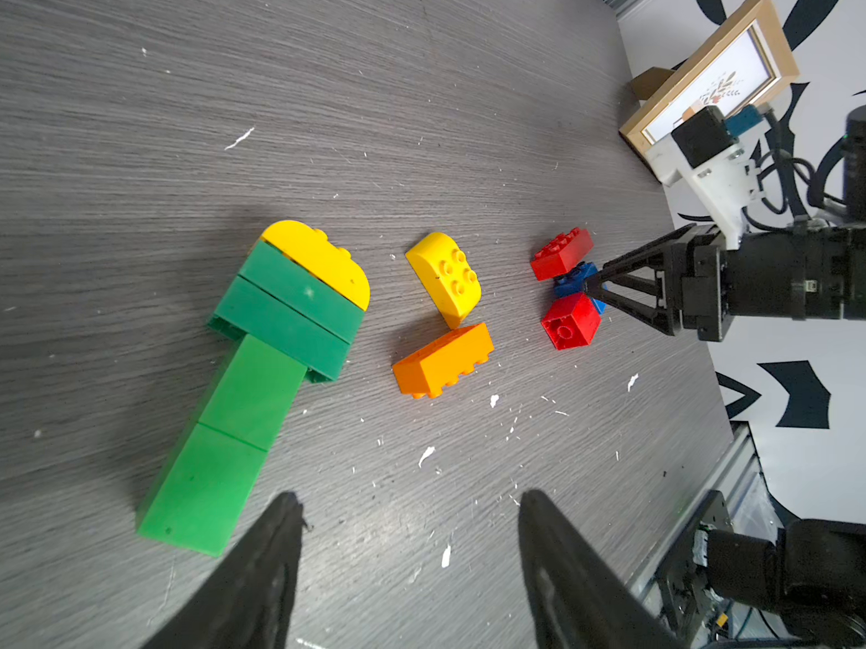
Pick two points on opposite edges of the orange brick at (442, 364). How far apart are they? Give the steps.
True size ≈ 6.8 cm
Endpoints: (400, 389), (490, 337)
Size in the image = √((490 − 400)² + (389 − 337)²) = 104 px
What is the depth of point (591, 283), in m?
0.33
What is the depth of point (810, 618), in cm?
33.4
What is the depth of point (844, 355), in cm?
53.1
